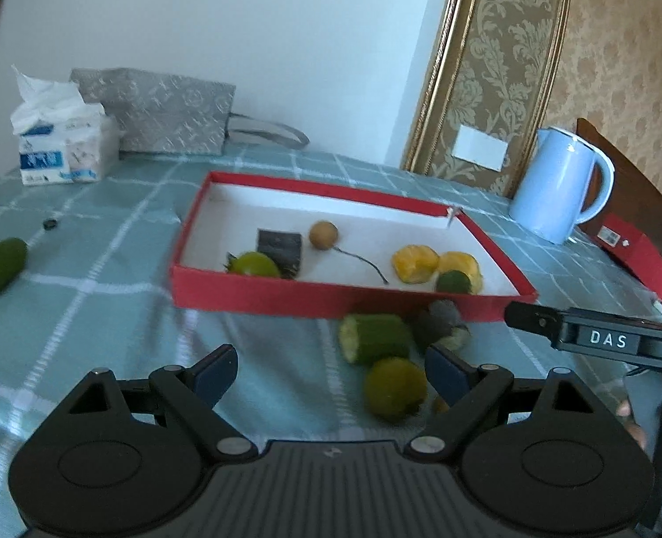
- What depth does the camera see the grey bag seen at <158, 112> at (metres)? Format: JSON
- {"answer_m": 0.422}
- What is the distance between the camera and the tissue box seen at <61, 152> (metres)? Format: JSON
- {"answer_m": 0.290}
- please estimate depth for the red tray seen at <291, 300>
(in metres) Format: JSON
- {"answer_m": 0.216}
- Pick the farther one: the brown longan seen at <323, 235> or the green round fruit seen at <253, 265>. Format: JSON
- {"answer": "brown longan"}
- From this vantage point, how far off is the yellow-green round fruit seen at <394, 388> (metres)? Format: JSON
- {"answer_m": 0.163}
- Camera distance of pixel <409, 20> (metres)? Format: JSON
- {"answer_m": 0.663}
- How far from the camera would you say the dark bark-skinned chunk seen at <280, 247> is (metres)? Format: JSON
- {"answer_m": 0.237}
